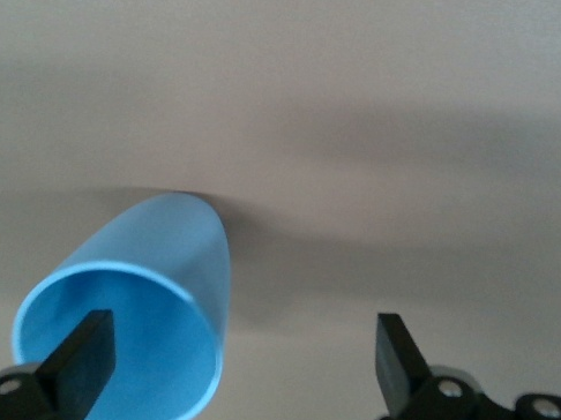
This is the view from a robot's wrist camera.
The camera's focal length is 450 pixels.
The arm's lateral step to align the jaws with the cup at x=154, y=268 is 3.4 cm to the left.
